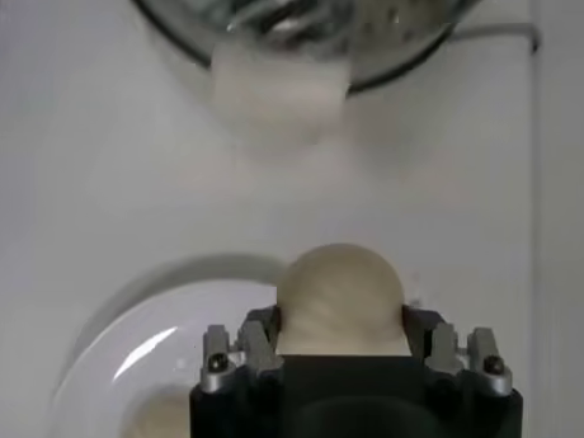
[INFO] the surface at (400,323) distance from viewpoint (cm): 22.3
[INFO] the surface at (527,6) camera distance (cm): 52.9
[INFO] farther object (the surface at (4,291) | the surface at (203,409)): surface at (4,291)
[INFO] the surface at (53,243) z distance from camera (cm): 44.5
